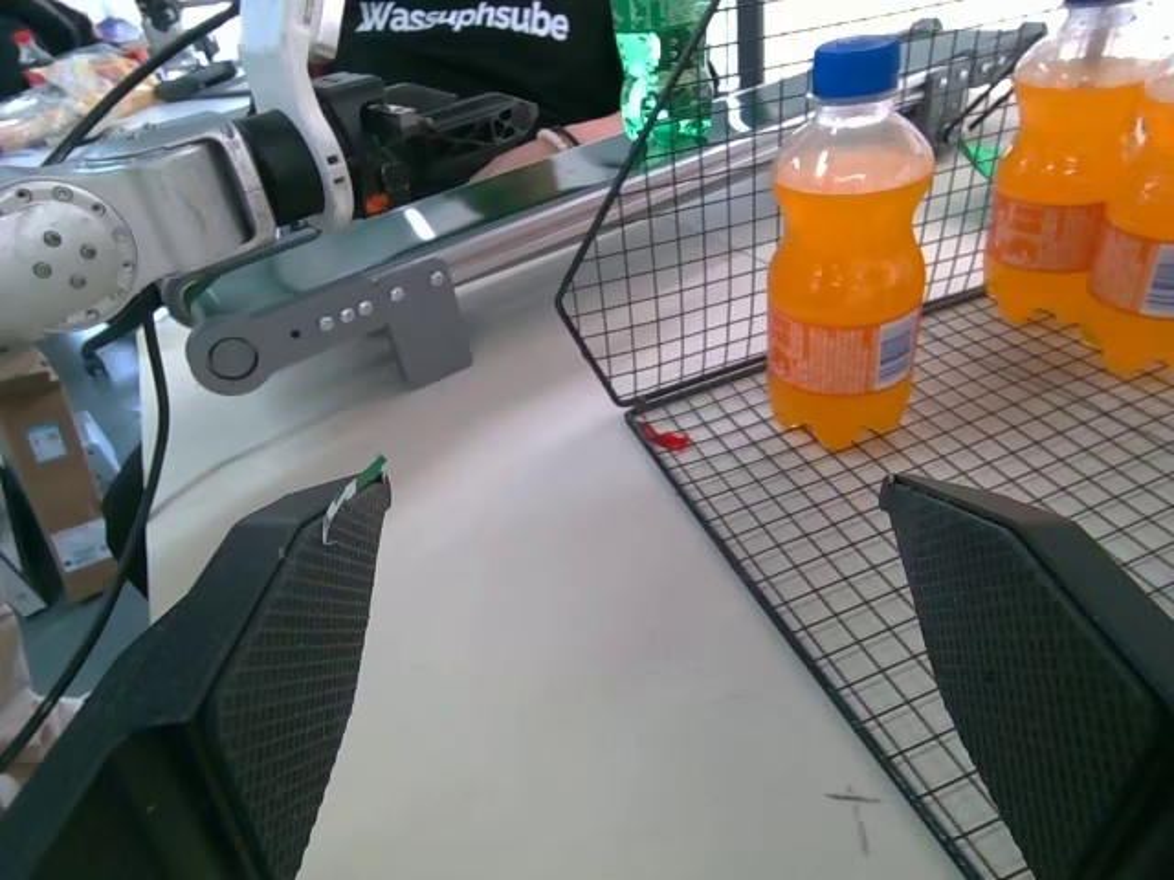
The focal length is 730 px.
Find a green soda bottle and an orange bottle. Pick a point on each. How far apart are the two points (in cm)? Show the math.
Green soda bottle: pixel (646, 46), depth ≈ 44.9 cm
Orange bottle: pixel (853, 169), depth ≈ 25.9 cm
Gap in the image plane ≈ 15.8 cm
Depth gap = 44.9 − 25.9 = 19.0 cm
Total distance = √(gap in the image plane² + depth gap²) = √(15.8² + 19.0²) = 24.7 cm
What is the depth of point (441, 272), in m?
0.402
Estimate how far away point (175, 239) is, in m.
0.313
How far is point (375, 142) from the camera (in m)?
0.360
